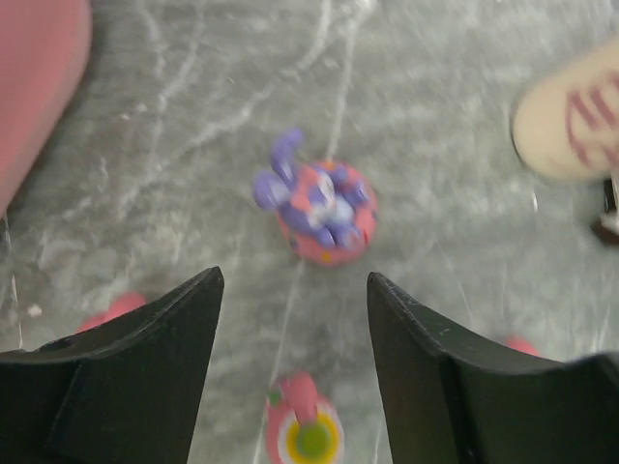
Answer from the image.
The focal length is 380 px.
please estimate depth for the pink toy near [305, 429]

7.1 in

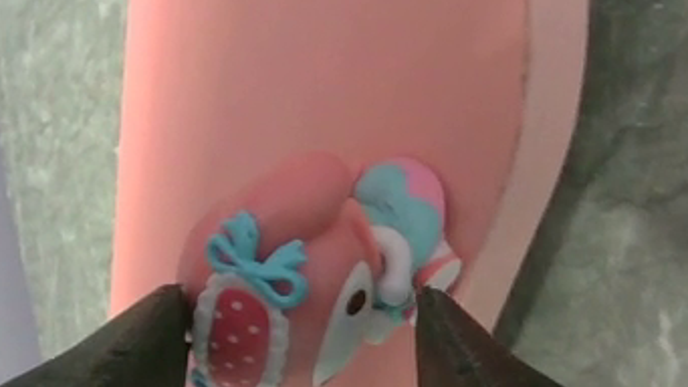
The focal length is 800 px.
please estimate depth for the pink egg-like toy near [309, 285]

5.3 in

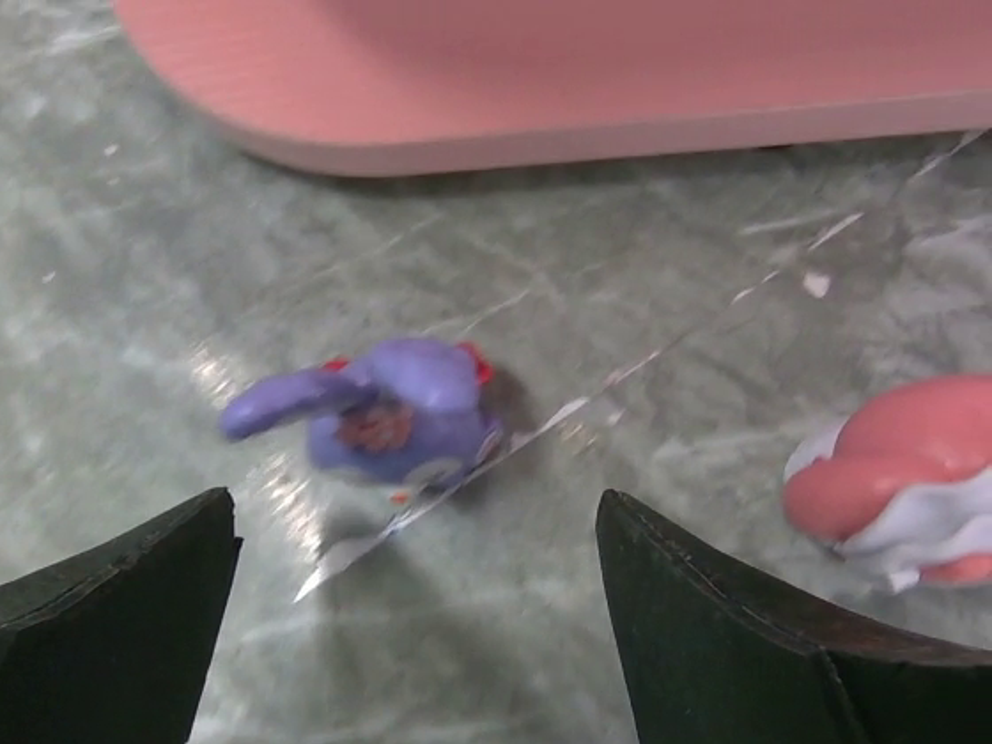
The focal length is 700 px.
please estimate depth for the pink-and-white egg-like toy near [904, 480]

4.5 in

